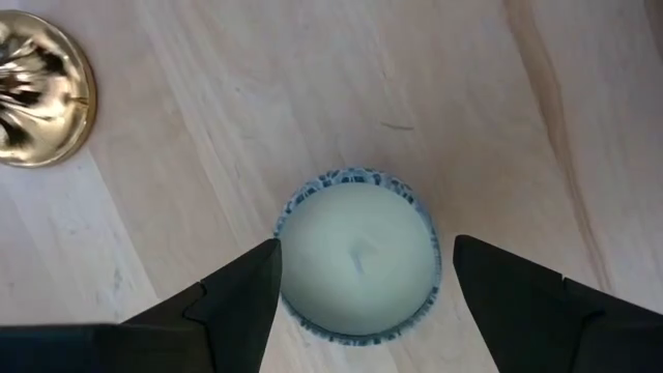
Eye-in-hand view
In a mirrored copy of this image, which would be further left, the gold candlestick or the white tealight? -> the white tealight
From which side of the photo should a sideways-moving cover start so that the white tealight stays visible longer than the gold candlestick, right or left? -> left
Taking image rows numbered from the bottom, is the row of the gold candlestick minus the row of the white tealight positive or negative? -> positive
